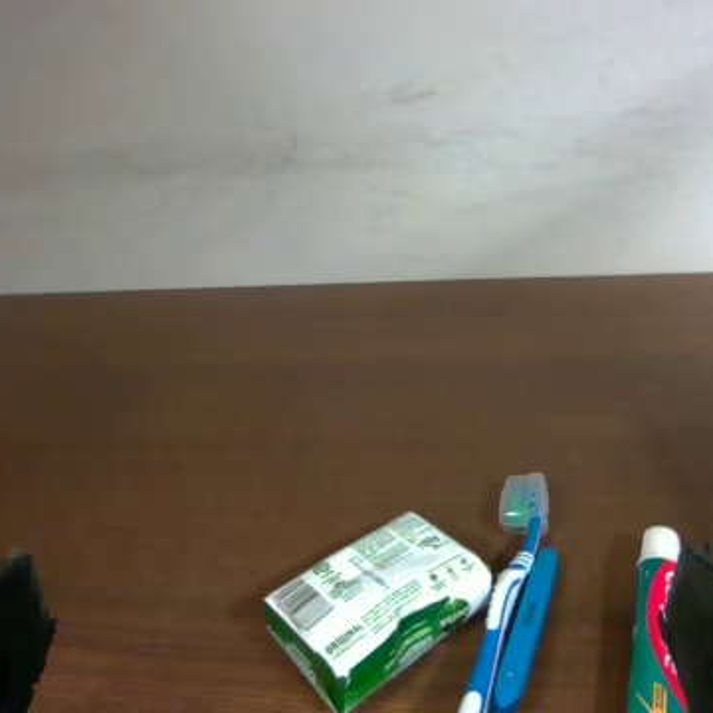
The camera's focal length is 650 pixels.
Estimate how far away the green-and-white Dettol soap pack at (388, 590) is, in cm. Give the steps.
True size ~ 8.4 cm
Edges: (296, 662), (453, 541)
Size in the image = sqrt((453 - 296)**2 + (662 - 541)**2) = 198 px
Depth = focal length * true size / size in the image = 650 * 8.4 / 198 = 27.6 cm
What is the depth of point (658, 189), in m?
0.56
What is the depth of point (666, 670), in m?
0.24
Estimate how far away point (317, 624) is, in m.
0.25
